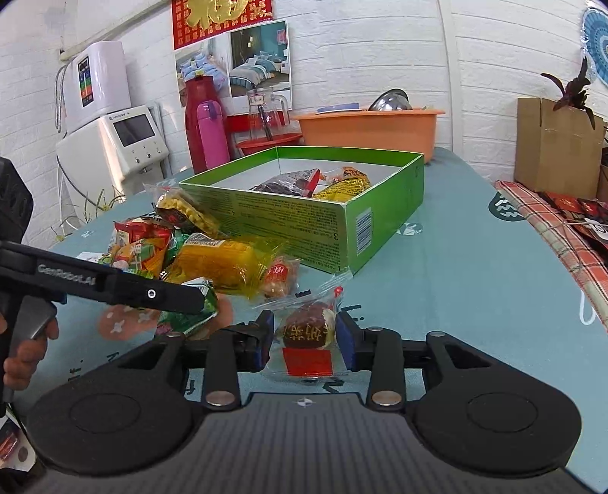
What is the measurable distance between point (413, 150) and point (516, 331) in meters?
0.441

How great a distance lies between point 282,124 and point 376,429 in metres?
0.799

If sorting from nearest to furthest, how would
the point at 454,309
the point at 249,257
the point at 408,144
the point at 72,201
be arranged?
the point at 454,309, the point at 249,257, the point at 408,144, the point at 72,201

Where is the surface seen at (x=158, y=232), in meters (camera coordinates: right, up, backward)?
(-0.174, 0.017, -0.303)

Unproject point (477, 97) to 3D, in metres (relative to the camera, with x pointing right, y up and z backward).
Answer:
(0.474, 0.414, -0.599)

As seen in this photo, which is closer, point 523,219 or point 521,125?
point 523,219

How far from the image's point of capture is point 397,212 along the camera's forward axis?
0.293 m

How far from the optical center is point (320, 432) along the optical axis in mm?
47

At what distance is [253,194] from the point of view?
0.869 feet

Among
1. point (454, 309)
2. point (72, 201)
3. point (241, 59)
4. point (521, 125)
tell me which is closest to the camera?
point (454, 309)

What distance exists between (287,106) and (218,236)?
21.38 inches

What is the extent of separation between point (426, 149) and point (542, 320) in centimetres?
44.1

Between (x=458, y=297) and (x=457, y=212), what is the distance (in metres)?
0.174

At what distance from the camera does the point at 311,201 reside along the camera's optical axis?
0.734 feet

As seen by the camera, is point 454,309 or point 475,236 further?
point 475,236

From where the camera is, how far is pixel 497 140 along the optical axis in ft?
2.096

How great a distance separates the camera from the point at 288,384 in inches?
5.53

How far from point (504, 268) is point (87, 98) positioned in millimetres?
1141

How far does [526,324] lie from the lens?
0.507 feet

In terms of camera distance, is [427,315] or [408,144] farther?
[408,144]

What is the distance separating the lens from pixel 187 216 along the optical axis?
284mm

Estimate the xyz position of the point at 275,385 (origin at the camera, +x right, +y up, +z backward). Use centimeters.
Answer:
(-1.7, -7.6, -14.0)

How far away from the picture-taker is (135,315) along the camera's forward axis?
0.746ft
